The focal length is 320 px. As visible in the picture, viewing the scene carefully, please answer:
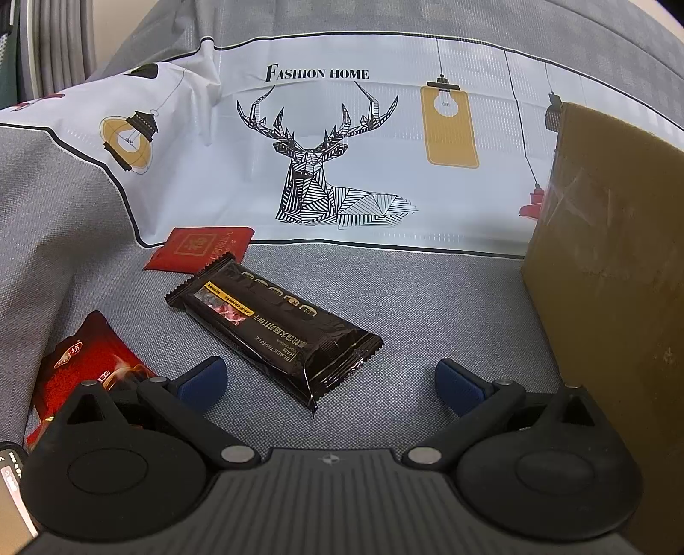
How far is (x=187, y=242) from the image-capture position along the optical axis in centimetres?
24.2

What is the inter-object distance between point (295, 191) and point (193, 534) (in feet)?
0.970

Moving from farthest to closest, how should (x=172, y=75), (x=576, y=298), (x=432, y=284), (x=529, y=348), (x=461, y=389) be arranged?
(x=172, y=75)
(x=432, y=284)
(x=529, y=348)
(x=576, y=298)
(x=461, y=389)

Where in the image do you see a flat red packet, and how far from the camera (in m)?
(201,248), 0.234 m

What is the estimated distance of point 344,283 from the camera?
0.686ft

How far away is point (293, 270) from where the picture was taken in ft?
0.726

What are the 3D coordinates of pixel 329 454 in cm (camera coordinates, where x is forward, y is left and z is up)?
(6.2, 0.1, -3.6)

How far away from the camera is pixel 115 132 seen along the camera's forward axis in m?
0.208

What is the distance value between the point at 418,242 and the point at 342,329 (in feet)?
0.391

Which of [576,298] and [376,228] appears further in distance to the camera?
[376,228]

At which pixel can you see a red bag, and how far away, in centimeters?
(90,367), 14.2 centimeters

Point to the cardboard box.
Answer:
(607,273)

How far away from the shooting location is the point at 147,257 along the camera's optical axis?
0.771 feet

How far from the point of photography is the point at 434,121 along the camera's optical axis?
318mm

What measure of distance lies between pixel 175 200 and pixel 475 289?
28.4cm

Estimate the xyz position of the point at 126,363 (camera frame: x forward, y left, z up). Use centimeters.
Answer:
(14.9, 11.6, -4.3)

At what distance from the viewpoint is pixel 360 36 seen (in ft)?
1.051

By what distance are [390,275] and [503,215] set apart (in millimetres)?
154

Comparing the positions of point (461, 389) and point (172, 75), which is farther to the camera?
point (172, 75)

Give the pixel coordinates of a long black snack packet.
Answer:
(274, 329)

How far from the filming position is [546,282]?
0.573 feet
